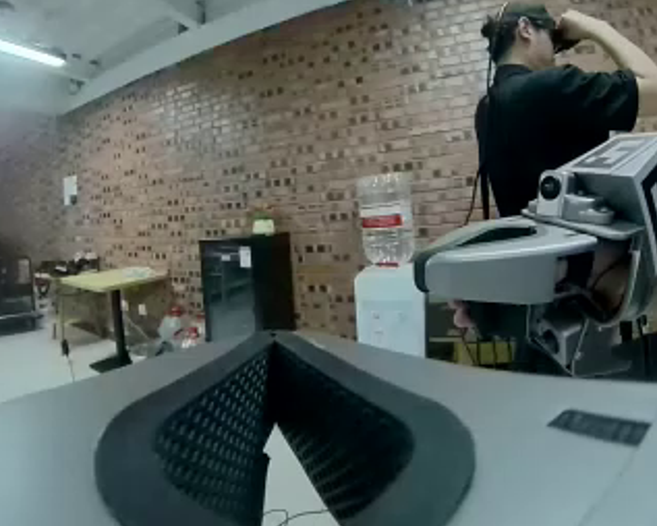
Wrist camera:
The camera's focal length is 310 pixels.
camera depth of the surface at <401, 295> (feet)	4.7
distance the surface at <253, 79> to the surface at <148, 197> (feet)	4.3
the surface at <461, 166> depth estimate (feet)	5.2
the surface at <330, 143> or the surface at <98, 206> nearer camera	surface at <330, 143>
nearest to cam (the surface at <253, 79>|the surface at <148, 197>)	surface at <253, 79>
